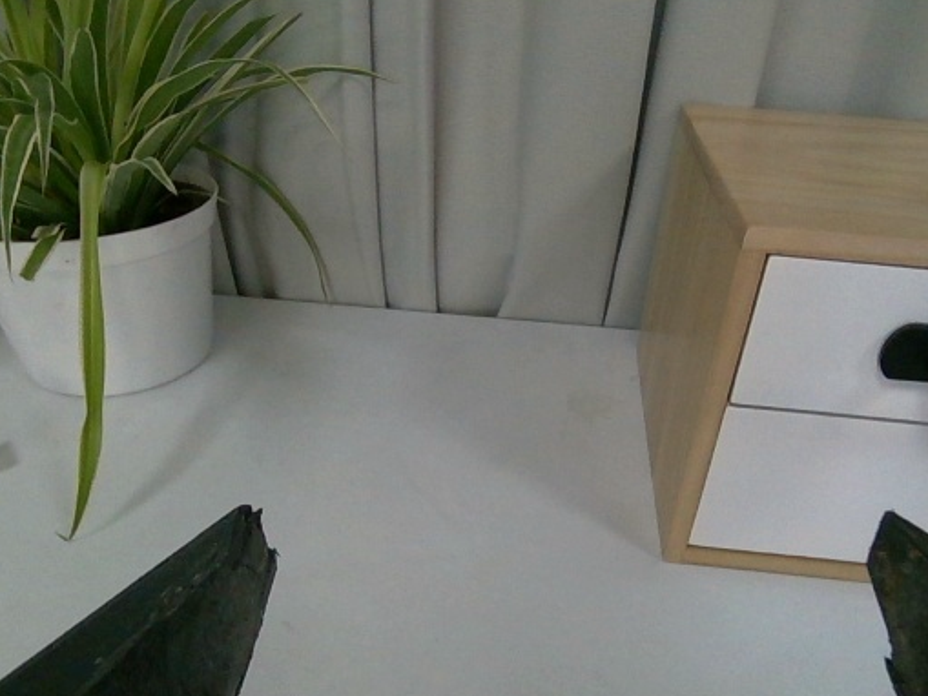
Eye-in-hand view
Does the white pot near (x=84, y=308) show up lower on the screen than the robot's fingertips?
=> no
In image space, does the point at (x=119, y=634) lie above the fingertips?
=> no
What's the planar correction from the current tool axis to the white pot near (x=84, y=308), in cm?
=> left: 23.5 and down: 8.8
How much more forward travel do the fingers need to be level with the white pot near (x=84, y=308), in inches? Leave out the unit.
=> 11.6
